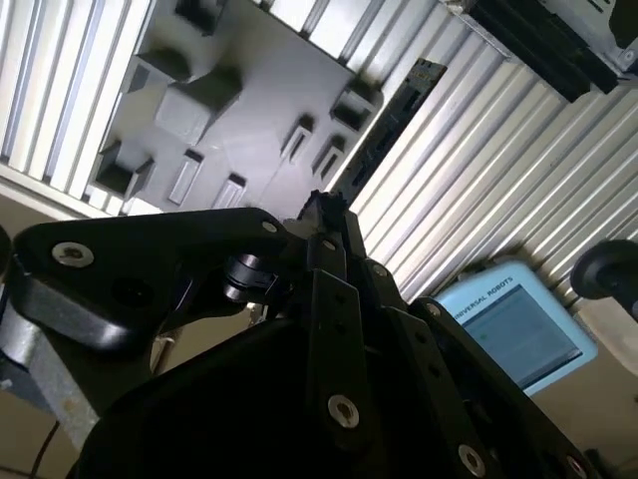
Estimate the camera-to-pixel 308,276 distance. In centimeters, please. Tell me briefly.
The distance from the camera to pixel 308,276 is 9.8 cm.
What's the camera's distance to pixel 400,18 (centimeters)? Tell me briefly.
Seen from the camera, pixel 400,18 lies at a depth of 33.5 cm.
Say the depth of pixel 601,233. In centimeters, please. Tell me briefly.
The depth of pixel 601,233 is 44.1 cm.
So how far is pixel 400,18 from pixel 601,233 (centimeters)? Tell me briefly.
A string stretched from pixel 400,18 to pixel 601,233 would measure 32.7 cm.
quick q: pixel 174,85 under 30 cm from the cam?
yes
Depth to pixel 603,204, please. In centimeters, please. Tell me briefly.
The camera sees pixel 603,204 at a depth of 42.5 cm.
